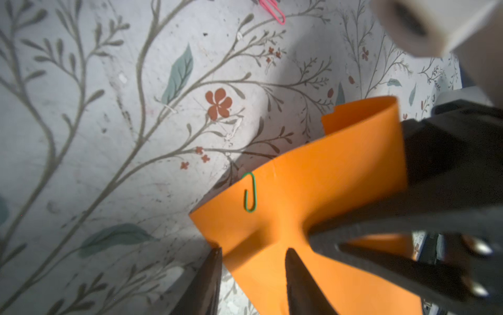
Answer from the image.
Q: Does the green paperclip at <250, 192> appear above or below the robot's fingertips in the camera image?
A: above
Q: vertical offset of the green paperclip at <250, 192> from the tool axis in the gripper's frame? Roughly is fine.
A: 3cm up
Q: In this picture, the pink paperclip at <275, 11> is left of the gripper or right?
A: right
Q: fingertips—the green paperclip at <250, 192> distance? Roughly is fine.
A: about 3cm
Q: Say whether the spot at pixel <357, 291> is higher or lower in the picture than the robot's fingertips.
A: lower
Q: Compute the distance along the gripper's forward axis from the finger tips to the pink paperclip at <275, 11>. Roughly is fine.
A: about 7cm
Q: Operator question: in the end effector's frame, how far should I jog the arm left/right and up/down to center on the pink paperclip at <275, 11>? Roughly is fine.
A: 1cm right and 11cm up
